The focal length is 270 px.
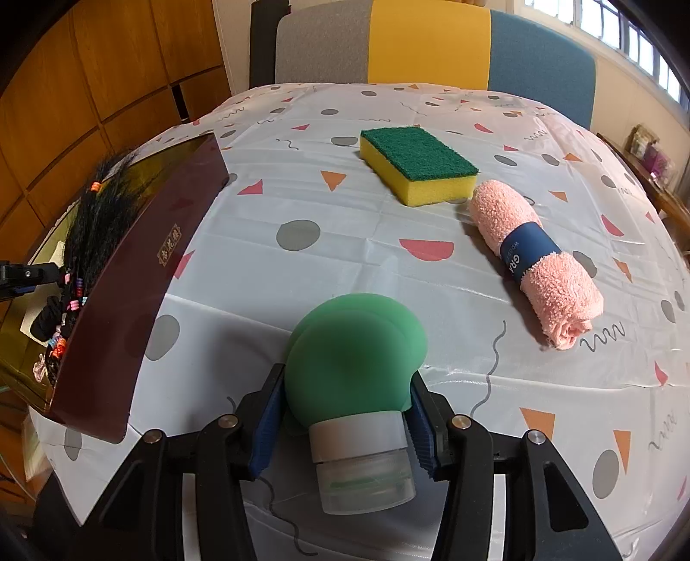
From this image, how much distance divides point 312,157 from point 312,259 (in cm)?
15.1

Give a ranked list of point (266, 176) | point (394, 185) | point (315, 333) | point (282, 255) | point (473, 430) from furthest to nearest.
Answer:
point (266, 176), point (394, 185), point (282, 255), point (315, 333), point (473, 430)

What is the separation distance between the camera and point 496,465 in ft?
0.203

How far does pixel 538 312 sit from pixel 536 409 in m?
0.056

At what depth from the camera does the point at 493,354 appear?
125 millimetres

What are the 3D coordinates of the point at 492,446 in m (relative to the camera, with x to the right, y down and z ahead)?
(0.045, 0.044, 0.062)

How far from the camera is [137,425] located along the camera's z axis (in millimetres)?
105

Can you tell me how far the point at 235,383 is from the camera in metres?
0.121

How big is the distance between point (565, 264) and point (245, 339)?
0.189 m

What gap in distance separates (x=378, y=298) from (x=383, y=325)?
1.8 centimetres

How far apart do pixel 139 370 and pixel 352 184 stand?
215 mm

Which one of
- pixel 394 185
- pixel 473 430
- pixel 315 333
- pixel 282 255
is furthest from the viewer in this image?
pixel 394 185

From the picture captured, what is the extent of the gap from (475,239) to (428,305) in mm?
75

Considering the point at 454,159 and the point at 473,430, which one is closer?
the point at 473,430

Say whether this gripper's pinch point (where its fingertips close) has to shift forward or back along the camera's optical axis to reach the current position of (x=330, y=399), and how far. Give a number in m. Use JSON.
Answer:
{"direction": "back", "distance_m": 0.041}

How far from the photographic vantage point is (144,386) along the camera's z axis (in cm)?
11.8

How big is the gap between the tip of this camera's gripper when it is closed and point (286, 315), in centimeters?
4.5

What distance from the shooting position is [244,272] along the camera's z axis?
6.38 inches

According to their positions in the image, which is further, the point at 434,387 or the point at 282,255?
the point at 282,255

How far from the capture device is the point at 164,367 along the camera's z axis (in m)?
0.125

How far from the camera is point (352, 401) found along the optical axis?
0.086 meters

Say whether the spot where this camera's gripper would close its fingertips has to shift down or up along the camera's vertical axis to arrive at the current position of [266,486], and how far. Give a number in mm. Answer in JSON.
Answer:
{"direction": "down", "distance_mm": 44}

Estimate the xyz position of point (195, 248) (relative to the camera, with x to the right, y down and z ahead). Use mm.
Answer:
(-113, -41, 179)

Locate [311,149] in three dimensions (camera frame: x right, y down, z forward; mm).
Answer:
(-35, -170, 261)

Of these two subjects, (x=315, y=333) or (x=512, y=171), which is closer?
(x=315, y=333)

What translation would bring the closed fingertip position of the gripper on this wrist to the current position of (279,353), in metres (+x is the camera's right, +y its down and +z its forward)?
(-0.033, -0.010, 0.001)

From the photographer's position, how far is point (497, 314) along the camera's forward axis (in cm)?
13.8
